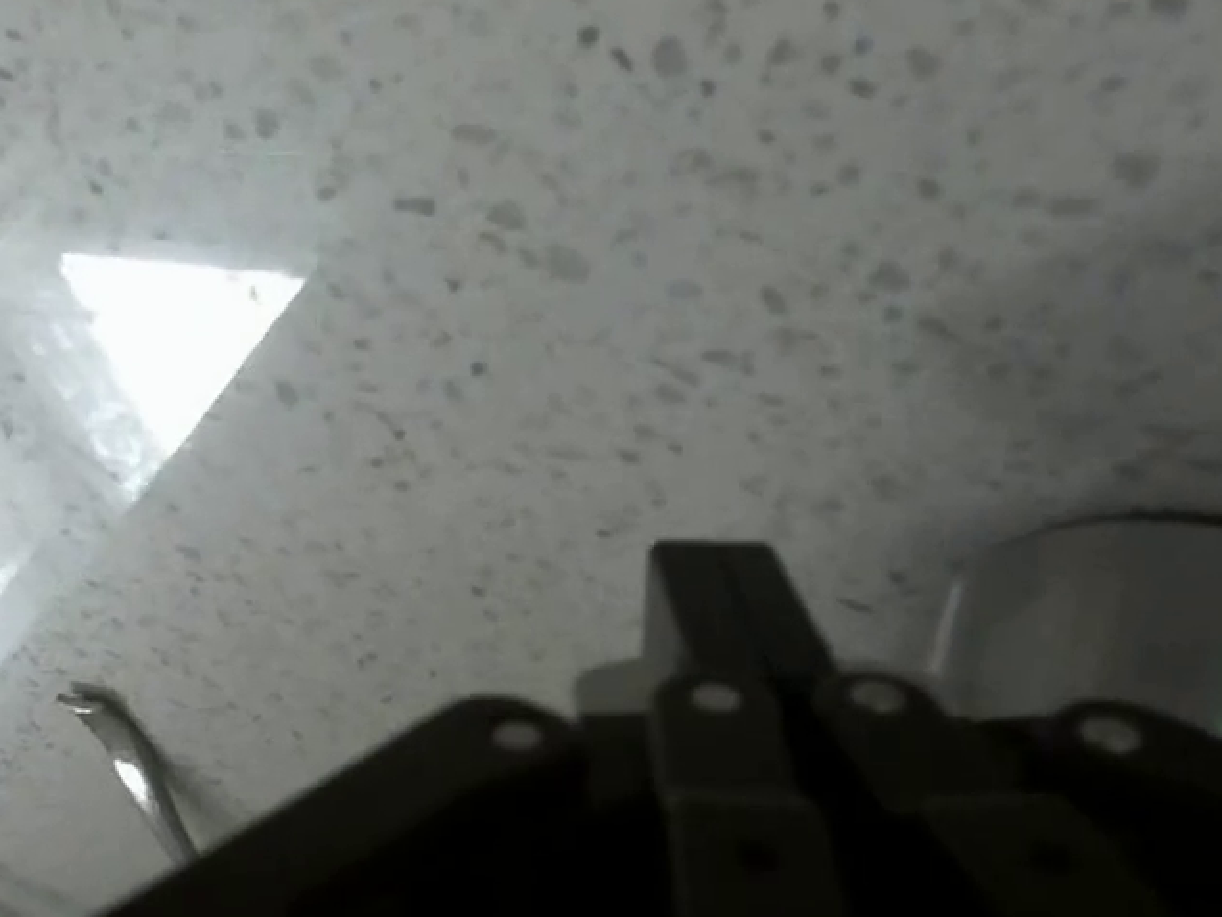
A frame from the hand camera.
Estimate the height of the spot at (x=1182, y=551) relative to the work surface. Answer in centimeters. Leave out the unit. 0.0
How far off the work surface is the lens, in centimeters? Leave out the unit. 12.4
